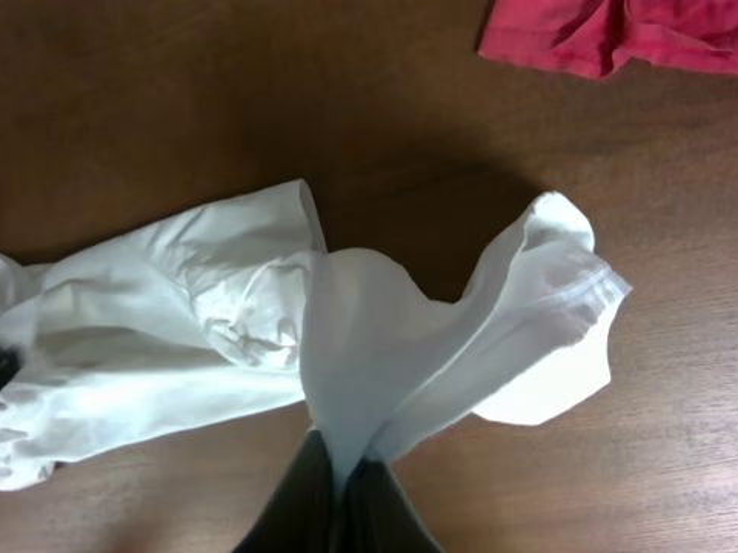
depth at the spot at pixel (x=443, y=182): 36 centimeters
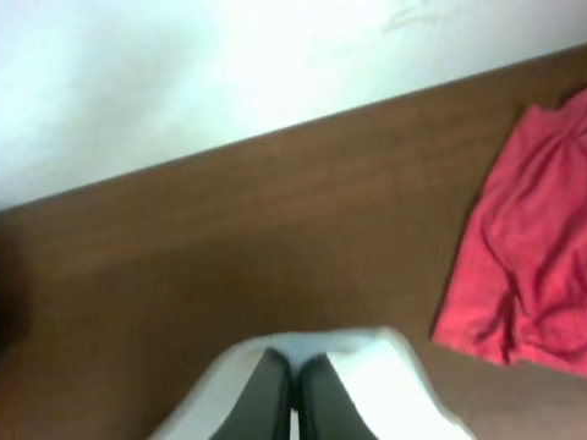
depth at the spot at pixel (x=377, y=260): 50 centimeters
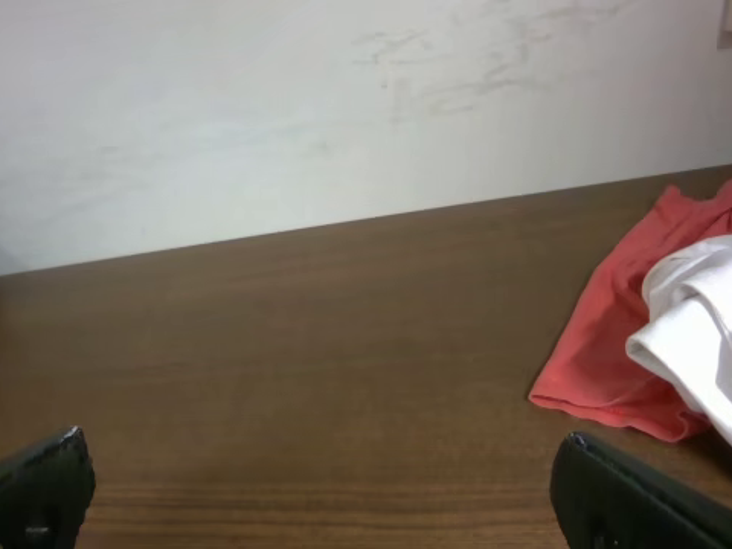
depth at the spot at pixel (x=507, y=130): 58 centimeters
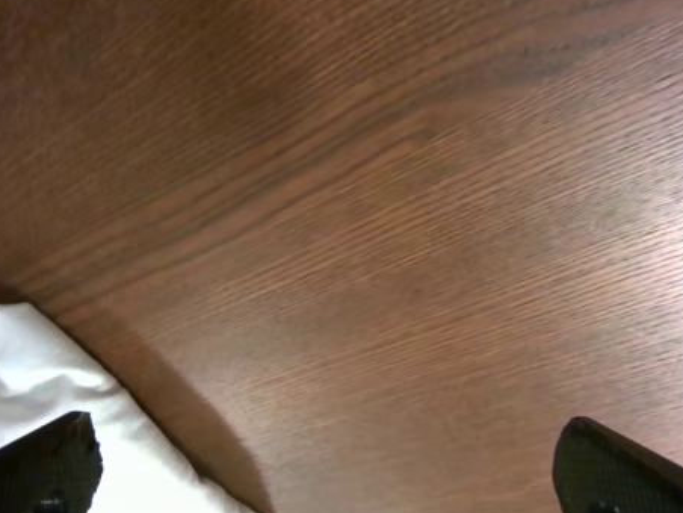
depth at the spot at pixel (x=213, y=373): 24 centimeters
